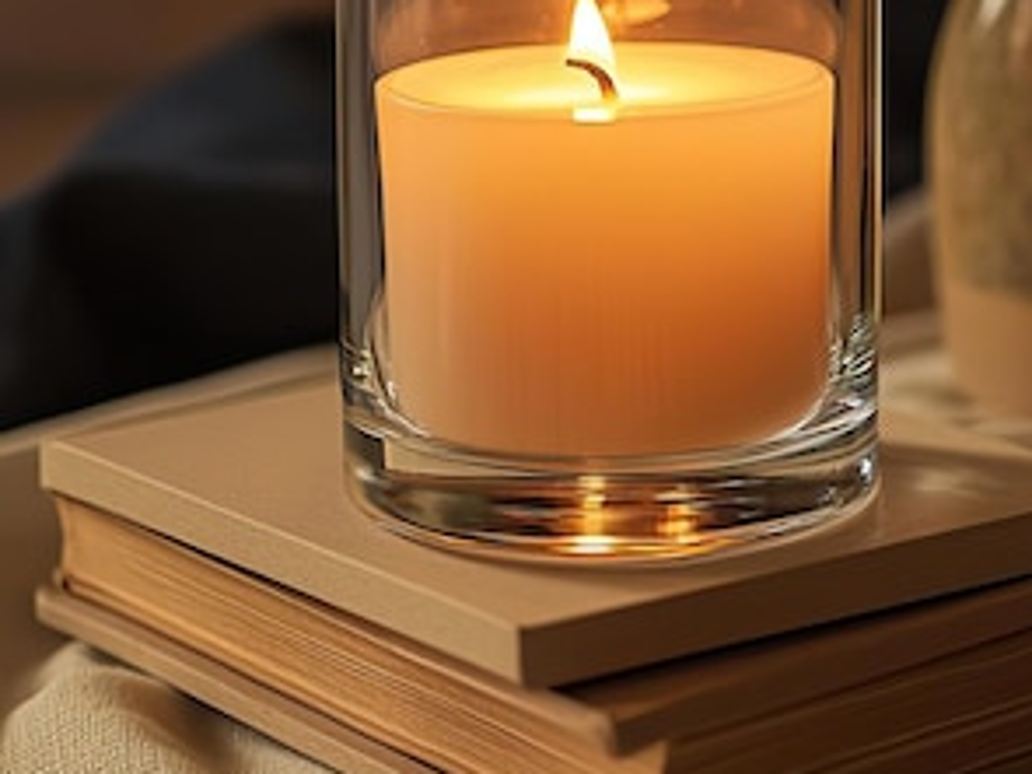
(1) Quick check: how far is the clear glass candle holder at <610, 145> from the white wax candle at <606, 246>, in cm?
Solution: 1.4
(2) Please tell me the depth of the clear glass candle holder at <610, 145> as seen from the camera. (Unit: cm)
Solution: 69.6
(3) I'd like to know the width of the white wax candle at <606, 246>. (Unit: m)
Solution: 0.061
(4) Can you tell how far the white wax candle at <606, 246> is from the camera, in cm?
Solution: 69.5
